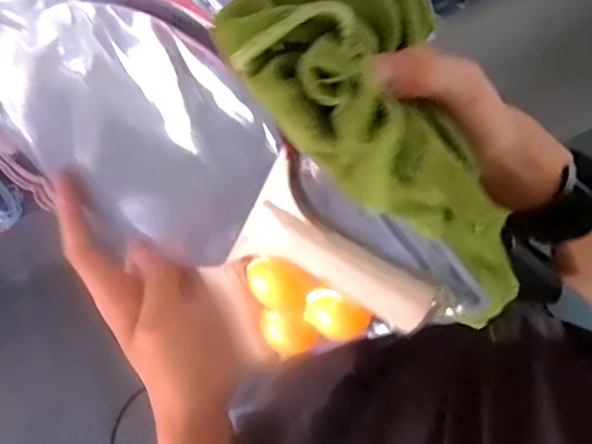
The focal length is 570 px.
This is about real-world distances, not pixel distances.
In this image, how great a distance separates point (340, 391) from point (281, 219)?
21.3 cm

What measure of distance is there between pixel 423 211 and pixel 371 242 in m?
0.035

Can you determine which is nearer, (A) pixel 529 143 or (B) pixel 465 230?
(B) pixel 465 230

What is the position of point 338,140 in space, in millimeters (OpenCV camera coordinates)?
(17, -33, 233)

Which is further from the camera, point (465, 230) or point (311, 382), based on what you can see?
point (311, 382)

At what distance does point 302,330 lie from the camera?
1.112 feet

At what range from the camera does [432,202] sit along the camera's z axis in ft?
0.880

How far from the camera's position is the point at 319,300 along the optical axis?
32.5 centimetres

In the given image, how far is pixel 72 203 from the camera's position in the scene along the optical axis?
33.3 centimetres

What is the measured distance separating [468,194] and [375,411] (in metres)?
0.220

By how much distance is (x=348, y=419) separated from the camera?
440 mm

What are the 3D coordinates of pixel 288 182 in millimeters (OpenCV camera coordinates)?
(-4, -20, 283)

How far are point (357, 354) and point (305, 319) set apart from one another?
14.6cm

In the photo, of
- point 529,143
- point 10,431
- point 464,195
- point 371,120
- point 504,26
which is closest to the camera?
point 371,120

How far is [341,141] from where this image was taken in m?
0.232

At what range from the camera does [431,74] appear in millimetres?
251

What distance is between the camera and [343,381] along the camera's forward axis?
459mm

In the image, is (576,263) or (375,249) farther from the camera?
(576,263)

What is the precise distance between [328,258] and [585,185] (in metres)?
0.161

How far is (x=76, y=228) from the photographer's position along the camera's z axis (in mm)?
338

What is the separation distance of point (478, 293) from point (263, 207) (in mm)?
114

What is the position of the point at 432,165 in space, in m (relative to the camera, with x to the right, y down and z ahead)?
(0.059, -0.025, 0.256)

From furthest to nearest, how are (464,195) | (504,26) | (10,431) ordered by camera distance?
1. (504,26)
2. (10,431)
3. (464,195)
